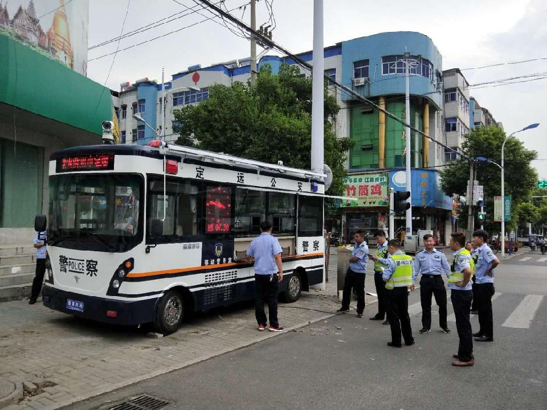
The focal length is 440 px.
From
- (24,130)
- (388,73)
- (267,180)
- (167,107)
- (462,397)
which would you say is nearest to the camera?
(462,397)

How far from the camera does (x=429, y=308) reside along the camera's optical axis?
25.7 feet

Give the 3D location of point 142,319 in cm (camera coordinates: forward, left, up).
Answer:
(646, 192, -167)

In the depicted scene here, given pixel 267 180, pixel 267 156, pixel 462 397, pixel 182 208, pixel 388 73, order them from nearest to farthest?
pixel 462 397 → pixel 182 208 → pixel 267 180 → pixel 267 156 → pixel 388 73

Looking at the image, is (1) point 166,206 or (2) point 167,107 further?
(2) point 167,107

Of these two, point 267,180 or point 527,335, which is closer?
point 527,335

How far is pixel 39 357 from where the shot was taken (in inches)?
226

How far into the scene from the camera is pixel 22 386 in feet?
15.3

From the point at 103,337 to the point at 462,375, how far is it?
511 centimetres

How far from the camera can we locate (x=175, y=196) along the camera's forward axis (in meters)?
7.05

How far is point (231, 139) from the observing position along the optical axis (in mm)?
17375

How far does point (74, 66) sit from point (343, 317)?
10.5 metres

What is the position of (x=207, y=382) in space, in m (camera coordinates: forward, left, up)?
(5.05, 0.76, -2.04)

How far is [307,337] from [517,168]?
3456 centimetres

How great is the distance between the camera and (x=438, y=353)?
21.1 ft

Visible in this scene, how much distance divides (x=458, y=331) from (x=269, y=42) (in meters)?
7.66

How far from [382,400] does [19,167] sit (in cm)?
1166

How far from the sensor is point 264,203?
29.7 feet

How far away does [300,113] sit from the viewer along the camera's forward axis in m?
18.8

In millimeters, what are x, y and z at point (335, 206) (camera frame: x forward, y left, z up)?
(27188, -3846, -123)

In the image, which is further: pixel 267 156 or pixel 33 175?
pixel 267 156

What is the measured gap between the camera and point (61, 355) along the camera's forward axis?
586 centimetres

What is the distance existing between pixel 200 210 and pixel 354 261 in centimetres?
338
